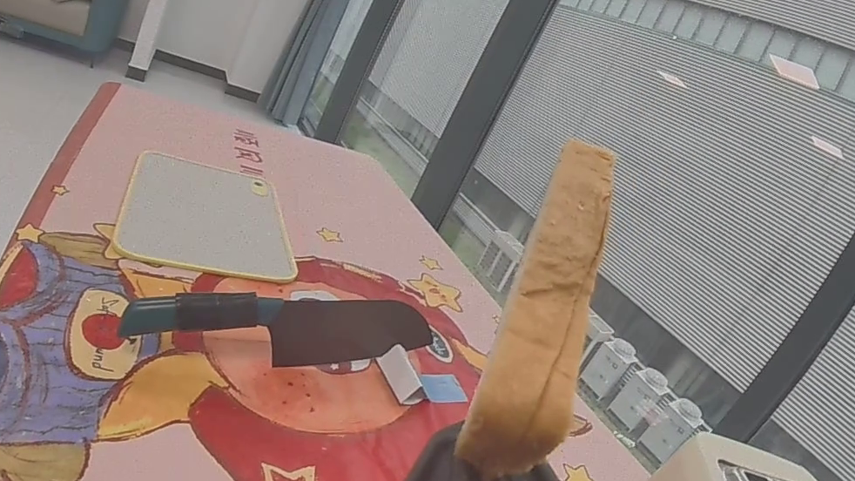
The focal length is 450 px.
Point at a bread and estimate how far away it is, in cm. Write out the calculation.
Pixel: (546, 320)
Endpoints: (507, 301), (587, 328)
Span in the image = sqrt((587 - 507)^2 + (328 - 301)^2) = 84 px
Real span: about 1.5 cm
Depth = focal length * real span / span in the image = 450 * 1.5 / 84 = 8.0 cm
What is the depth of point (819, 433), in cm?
80.3
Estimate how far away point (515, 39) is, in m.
1.795
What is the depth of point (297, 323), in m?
0.353
